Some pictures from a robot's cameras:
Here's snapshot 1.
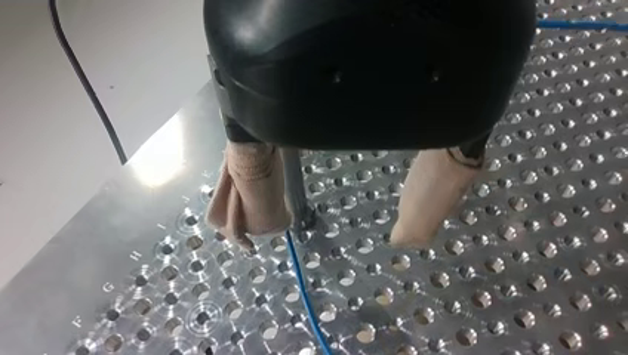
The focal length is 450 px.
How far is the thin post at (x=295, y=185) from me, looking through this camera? 21.5 centimetres
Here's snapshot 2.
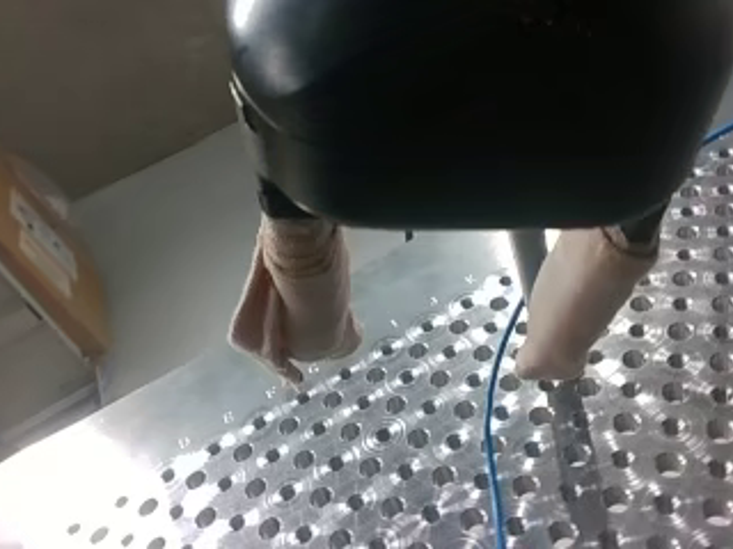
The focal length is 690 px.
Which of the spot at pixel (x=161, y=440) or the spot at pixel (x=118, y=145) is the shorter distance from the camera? the spot at pixel (x=161, y=440)
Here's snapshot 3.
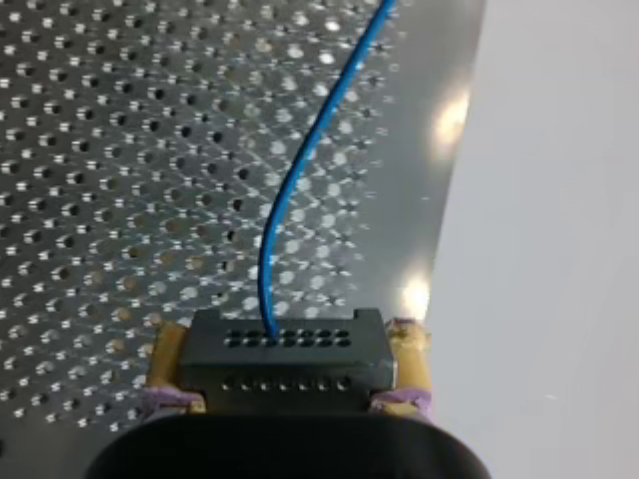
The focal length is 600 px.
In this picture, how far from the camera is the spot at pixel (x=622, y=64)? 40.1 centimetres
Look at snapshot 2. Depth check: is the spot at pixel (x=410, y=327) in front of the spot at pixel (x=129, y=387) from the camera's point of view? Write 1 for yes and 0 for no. 1
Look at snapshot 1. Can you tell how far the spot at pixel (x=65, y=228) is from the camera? 24.9 centimetres
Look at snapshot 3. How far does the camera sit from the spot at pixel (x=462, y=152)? 39.1 centimetres
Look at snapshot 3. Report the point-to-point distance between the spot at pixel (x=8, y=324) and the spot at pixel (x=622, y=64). 42.0 centimetres
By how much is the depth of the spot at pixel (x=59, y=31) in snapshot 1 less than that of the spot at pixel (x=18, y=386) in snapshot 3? 6.2 centimetres
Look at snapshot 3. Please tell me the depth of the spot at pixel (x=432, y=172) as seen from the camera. 38.9 centimetres
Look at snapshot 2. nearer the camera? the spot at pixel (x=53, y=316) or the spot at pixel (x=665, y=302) the spot at pixel (x=665, y=302)
